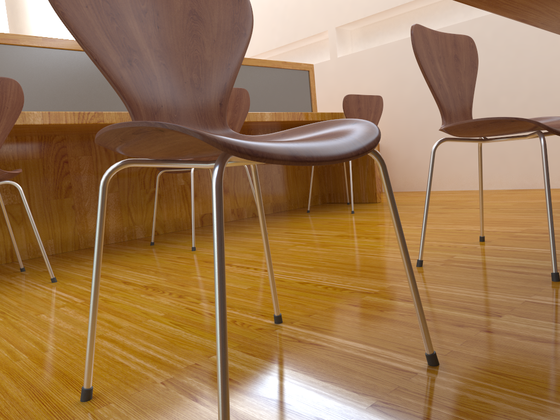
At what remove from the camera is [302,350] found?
0.87 meters

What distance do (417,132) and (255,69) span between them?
1448mm

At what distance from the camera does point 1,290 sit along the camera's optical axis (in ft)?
5.28

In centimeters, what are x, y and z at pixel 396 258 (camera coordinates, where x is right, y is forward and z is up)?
(37, 153, -15)

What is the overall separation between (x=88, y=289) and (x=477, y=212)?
1.82m

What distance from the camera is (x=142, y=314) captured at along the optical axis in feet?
3.87

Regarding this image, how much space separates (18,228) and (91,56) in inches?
68.7

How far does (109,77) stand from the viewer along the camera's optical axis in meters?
0.74

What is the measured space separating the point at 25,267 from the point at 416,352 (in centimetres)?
176

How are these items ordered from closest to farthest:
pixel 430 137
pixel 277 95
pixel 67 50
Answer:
pixel 67 50, pixel 277 95, pixel 430 137

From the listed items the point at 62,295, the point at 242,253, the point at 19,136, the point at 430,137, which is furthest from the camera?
the point at 430,137

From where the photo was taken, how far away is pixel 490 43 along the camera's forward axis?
11.0 ft

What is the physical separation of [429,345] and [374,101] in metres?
2.38

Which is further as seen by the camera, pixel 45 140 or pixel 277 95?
pixel 277 95

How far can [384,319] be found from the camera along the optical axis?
0.99 m

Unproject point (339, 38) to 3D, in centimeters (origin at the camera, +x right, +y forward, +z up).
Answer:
(53, 433, 153)

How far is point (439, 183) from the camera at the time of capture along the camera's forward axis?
12.3ft

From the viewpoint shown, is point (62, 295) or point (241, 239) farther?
point (241, 239)

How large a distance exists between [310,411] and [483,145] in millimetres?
3239

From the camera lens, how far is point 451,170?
12.0ft

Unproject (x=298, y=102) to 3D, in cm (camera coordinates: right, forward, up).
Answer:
(13, 345, 77)

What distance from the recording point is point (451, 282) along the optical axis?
121 centimetres

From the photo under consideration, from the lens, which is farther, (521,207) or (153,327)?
(521,207)
